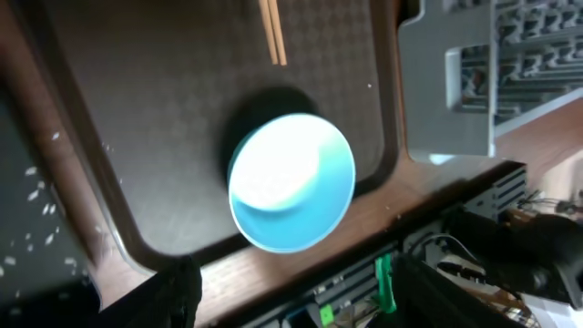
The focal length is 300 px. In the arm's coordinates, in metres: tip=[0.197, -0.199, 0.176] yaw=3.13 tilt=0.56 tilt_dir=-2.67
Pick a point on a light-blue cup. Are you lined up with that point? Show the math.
Light-blue cup: pixel (292, 174)
Spot straight below the gripper: (188, 164)
Offset right in the image ≈ 0.099 m
Offset up in the image ≈ -0.019 m
Image right, in the arm's axes = (cos(yaw), sin(yaw)) = (cos(3.13), sin(3.13)) = (-1.000, 0.012)
Image up, in the arm's axes = (-sin(yaw), cos(yaw)) = (-0.012, -1.000)
Move = offset right * image right + offset up * image up = 0.099 * (-1.000, 0.012) + (-0.019) * (-0.012, -1.000) = (-0.099, 0.020) m
New position = tip + move = (0.197, -0.199) + (-0.099, 0.020) = (0.098, -0.179) m
Length of the move = sqrt((-0.099)^2 + 0.020^2) = 0.101 m
Lined up (within 0.02 m)? 0.101 >= 0.02, so no
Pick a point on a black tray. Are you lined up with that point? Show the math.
Black tray: pixel (157, 63)
Spot straight below the gripper: (188, 164)
Offset right in the image ≈ -0.019 m
Offset up in the image ≈ 0.081 m
Image right, in the arm's axes = (cos(yaw), sin(yaw)) = (cos(3.13), sin(3.13)) = (-1.000, 0.012)
Image up, in the arm's axes = (-sin(yaw), cos(yaw)) = (-0.012, -1.000)
Move = offset right * image right + offset up * image up = -0.019 * (-1.000, 0.012) + 0.081 * (-0.012, -1.000) = (0.018, -0.081) m
New position = tip + move = (0.197, -0.199) + (0.018, -0.081) = (0.215, -0.280) m
Length of the move = sqrt(0.018^2 + (-0.081)^2) = 0.083 m
Lined up (within 0.02 m)? 0.083 >= 0.02, so no
